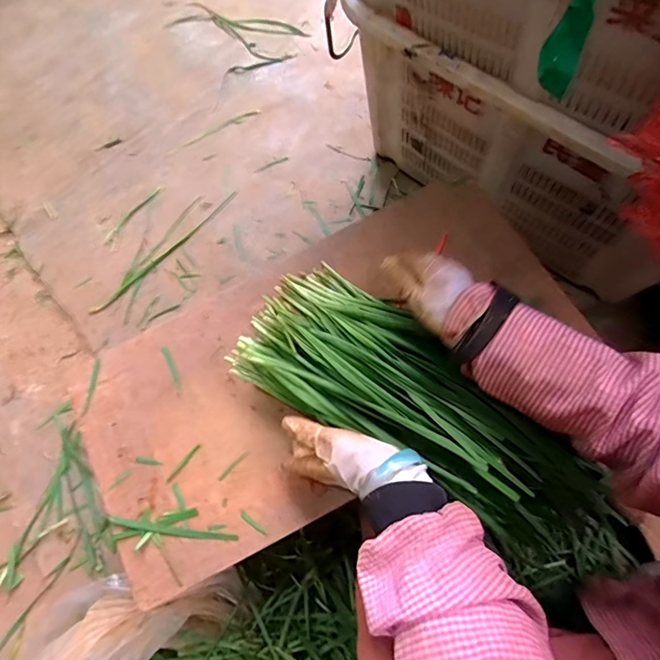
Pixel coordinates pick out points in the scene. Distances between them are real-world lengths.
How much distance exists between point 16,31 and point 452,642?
1443 mm

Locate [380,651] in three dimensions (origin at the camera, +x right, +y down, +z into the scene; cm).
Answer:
(3.8, 24.1, 32.8)

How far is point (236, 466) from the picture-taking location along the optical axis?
0.490 metres

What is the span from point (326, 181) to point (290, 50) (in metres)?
0.342

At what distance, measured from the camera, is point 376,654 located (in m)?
0.329

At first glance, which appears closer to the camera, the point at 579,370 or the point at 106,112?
the point at 579,370

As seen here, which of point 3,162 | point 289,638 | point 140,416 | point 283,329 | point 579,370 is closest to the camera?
point 579,370

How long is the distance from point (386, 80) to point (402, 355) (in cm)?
49.3

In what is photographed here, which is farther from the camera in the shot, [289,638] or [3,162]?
[3,162]

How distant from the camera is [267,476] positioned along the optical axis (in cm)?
48.4

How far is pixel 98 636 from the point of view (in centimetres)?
58.9

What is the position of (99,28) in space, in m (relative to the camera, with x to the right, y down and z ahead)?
(-0.542, -0.709, 1.030)

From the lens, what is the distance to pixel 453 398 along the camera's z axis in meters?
0.432

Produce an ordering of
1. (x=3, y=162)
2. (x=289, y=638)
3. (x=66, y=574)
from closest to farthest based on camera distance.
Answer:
(x=289, y=638) < (x=66, y=574) < (x=3, y=162)

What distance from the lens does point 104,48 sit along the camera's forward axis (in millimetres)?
1020

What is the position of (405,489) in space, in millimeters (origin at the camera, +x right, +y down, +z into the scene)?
(60, 125, 345)

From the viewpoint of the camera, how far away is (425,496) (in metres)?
0.344

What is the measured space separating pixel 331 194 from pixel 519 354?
25.29 inches

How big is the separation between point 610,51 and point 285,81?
0.715 m

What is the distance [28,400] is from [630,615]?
3.033ft

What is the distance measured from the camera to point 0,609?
0.707 m

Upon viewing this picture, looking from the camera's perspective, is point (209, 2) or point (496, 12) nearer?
point (496, 12)

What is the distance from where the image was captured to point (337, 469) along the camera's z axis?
37.0cm
